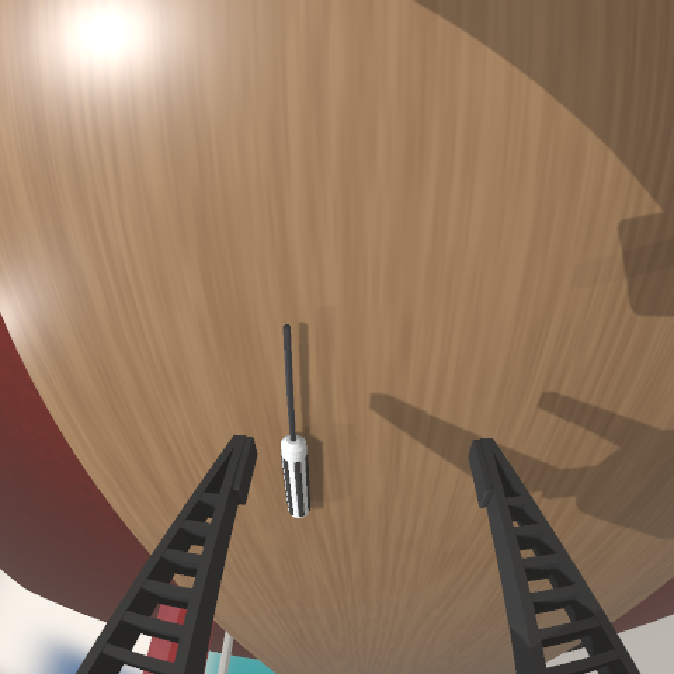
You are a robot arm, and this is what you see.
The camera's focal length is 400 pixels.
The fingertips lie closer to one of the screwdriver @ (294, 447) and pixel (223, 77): the screwdriver @ (294, 447).
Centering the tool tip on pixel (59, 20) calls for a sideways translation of 4 inches left.
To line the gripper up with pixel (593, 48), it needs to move 3 inches right.
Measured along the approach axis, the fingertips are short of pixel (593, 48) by 2 inches.
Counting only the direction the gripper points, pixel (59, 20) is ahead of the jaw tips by 2 inches.
